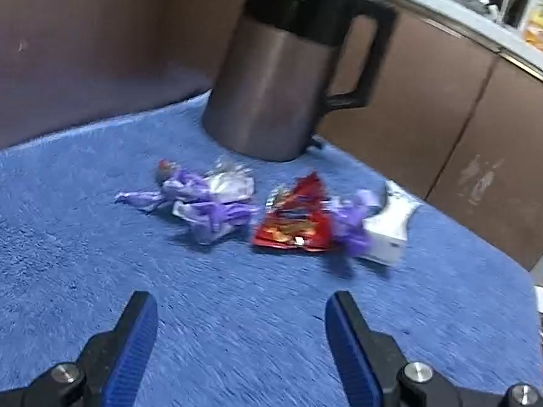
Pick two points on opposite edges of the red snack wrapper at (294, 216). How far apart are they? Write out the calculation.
True size: about 6.4 cm
Endpoints: (291, 249), (298, 179)
Apparent size = sqrt((298 - 291)^2 + (249 - 179)^2) = 70 px
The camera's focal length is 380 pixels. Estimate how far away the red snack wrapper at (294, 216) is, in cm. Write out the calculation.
Distance from the camera = focal length * true size / apparent size = 380 * 6.4 / 70 = 34.7 cm
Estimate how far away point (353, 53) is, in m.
1.079
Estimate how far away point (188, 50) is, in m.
0.532
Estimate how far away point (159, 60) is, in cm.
49.6
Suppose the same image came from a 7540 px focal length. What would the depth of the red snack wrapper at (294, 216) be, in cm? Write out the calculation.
Distance from the camera = focal length * true size / apparent size = 7540 * 6.4 / 70 = 689.4 cm
